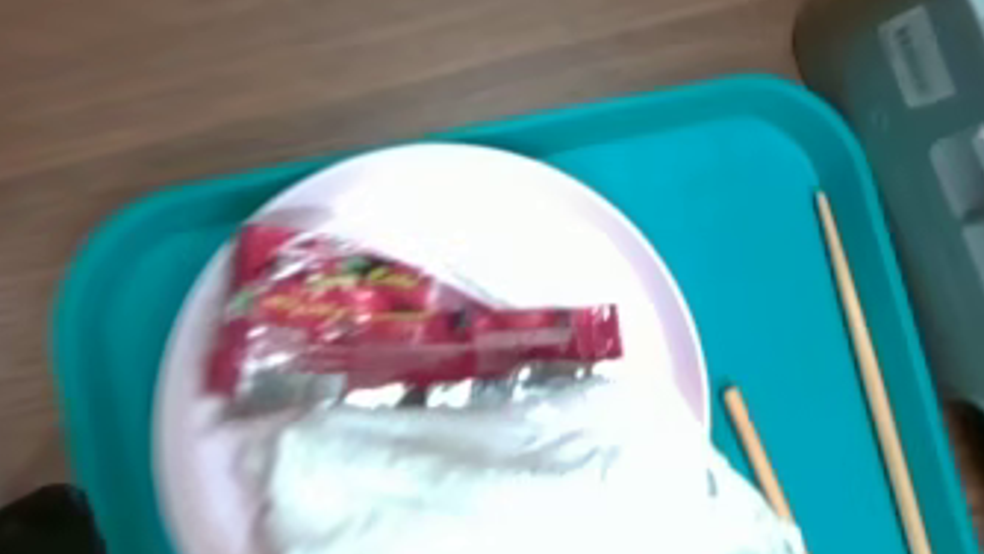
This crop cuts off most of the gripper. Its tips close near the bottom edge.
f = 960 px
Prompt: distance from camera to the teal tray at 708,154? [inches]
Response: 14.9 inches

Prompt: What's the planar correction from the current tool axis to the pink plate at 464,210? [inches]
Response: Left by 1.4 inches, down by 3.2 inches

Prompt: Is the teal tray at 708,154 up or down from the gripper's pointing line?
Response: Down

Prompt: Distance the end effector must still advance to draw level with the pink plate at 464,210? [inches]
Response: 9.1 inches

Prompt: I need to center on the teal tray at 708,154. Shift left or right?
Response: Right

